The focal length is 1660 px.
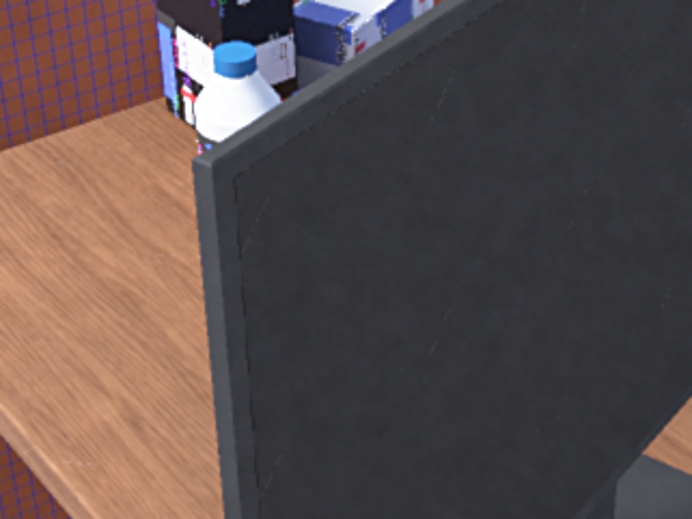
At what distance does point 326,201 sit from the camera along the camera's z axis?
55.1 cm

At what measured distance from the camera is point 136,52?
158.2 centimetres

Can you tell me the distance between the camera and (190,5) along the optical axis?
1268 millimetres

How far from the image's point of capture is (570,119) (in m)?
0.68

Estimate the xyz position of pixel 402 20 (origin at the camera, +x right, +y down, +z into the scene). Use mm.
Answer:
(47, -200, 1385)

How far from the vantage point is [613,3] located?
0.68 m

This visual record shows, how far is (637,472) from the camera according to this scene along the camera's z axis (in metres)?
0.98

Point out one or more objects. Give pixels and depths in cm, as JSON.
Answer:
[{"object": "monitor", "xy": [540, 291], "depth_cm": 71.2}]

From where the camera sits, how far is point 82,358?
1.10 meters

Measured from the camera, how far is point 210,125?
1165 millimetres
